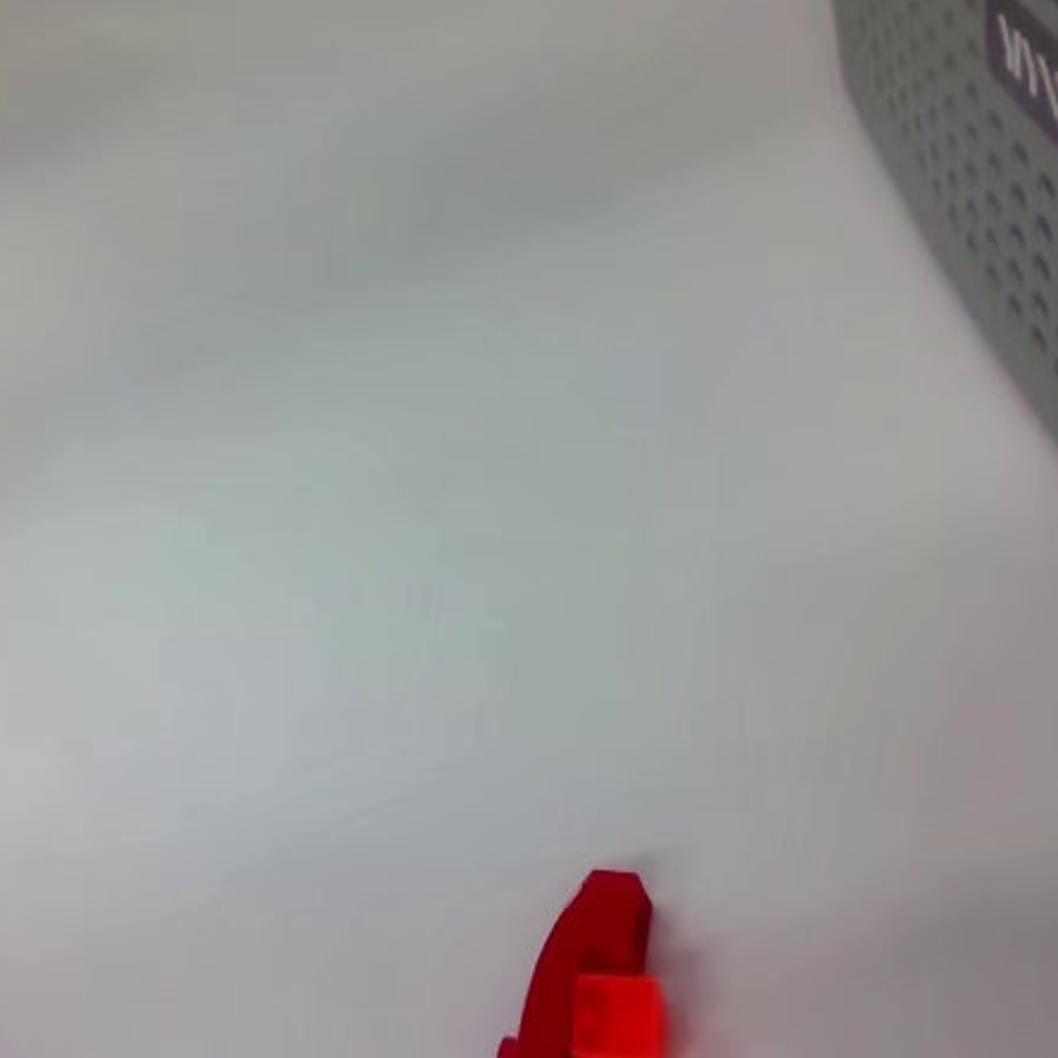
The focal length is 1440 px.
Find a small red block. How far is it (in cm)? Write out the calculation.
Location: (621, 1009)
Edge pixels: (574, 1021), (664, 1025)
Span in the image = sqrt((664 - 574)^2 + (1025 - 1021)^2) = 90 px
True span ≈ 1.7 cm
Depth = focal length * true span / span in the image = 1440 * 1.7 / 90 = 27.2 cm
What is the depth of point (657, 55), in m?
0.45
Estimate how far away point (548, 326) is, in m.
0.40
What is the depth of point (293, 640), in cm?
37.0
